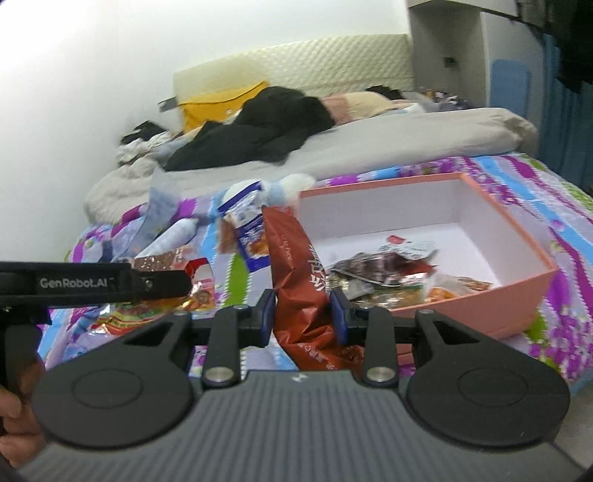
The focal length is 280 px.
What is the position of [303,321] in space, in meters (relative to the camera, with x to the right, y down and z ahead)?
(0.001, 0.043, 0.124)

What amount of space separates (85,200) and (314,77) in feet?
5.325

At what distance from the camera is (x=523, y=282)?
0.225 metres

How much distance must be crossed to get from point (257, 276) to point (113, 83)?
6.769ft

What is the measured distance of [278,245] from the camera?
0.143 m

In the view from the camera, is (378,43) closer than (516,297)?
No

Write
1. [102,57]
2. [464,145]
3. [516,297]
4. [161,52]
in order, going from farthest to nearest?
[161,52] > [102,57] > [464,145] > [516,297]

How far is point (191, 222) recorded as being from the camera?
65.4cm

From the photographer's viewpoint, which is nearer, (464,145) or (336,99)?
(464,145)

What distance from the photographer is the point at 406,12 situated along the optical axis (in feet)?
4.860

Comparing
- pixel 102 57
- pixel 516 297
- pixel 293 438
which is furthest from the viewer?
pixel 102 57

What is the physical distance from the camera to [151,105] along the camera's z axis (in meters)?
1.831

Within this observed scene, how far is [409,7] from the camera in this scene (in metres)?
1.425

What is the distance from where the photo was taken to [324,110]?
96.1 cm

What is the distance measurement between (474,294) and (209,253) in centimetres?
52.0

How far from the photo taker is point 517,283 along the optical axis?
22.5 centimetres

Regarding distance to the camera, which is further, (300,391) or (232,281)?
(232,281)

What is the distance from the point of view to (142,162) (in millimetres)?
1011

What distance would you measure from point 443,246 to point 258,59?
1811 millimetres

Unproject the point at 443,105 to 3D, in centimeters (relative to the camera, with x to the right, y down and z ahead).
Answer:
(72.4, -63.3, 116.9)

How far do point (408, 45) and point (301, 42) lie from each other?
0.812 metres

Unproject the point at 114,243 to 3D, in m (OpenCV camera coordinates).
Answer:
(-0.468, 0.036, 0.573)

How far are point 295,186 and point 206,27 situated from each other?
1840 millimetres
